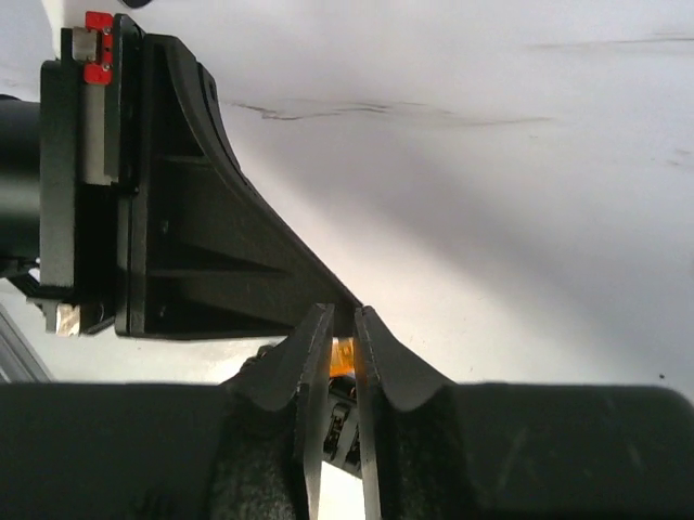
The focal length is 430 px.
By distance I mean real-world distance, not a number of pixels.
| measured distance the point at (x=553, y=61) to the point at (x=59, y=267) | 28.2 centimeters |
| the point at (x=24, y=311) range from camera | 36.7 centimeters |
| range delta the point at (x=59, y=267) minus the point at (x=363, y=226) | -15.6 centimeters |
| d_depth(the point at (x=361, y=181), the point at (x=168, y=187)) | 14.1 centimeters |
